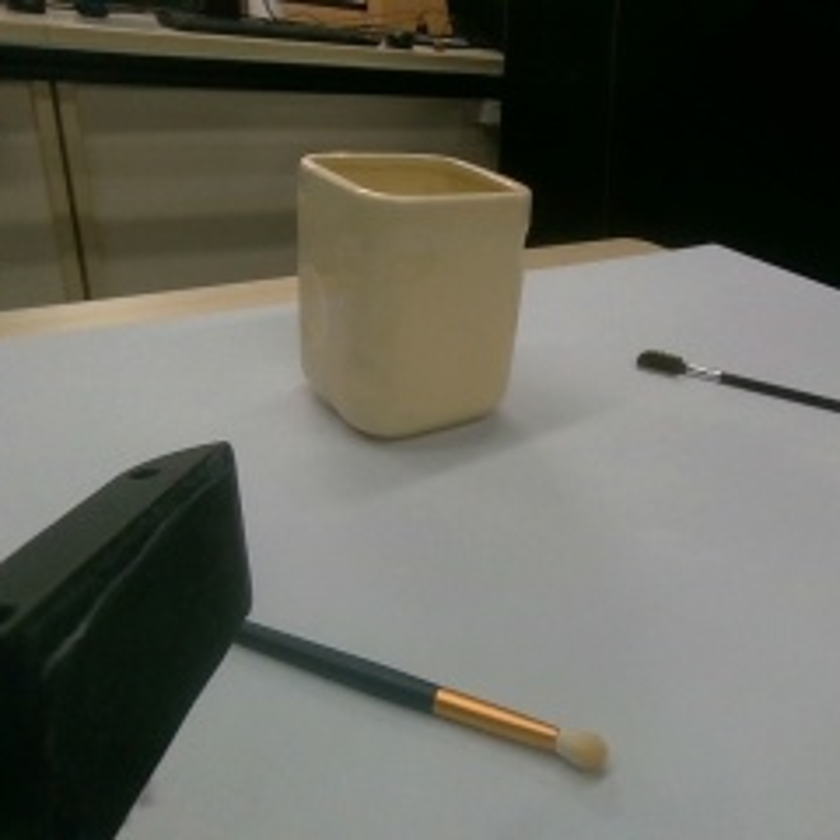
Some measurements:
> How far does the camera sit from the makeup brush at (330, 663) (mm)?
I'd say 220mm.
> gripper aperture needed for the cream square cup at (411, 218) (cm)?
It's about 9.8cm across.
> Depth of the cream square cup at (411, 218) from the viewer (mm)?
About 287mm from the camera.
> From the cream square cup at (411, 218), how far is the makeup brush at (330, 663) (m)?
My estimate is 0.162m.
